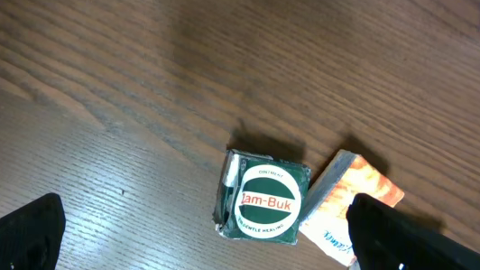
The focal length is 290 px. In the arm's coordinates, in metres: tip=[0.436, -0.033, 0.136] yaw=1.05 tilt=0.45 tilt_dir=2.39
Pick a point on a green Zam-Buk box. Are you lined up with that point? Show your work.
Green Zam-Buk box: at (264, 183)
Going straight down, the gripper lands at: (182, 146)
Gap right in the picture ≈ 0.059 m
Gap up in the picture ≈ -0.024 m
Picture right, in the arm's axes = (cos(yaw), sin(yaw)) = (cos(1.05), sin(1.05)) = (0.498, 0.867)
Picture up, in the arm's axes = (-sin(yaw), cos(yaw)) = (-0.867, 0.498)
Move = gap right × picture right + gap up × picture up = 0.059 × (0.498, 0.867) + (-0.024) × (-0.867, 0.498) = (0.050, 0.039) m
Goal = tip + move = (0.436, -0.033) + (0.050, 0.039) = (0.486, 0.006) m
Distance to move = √(0.050² + 0.039²) = 0.063 m
Lined up (within 0.02 m)? 0.063 ≥ 0.02, so no
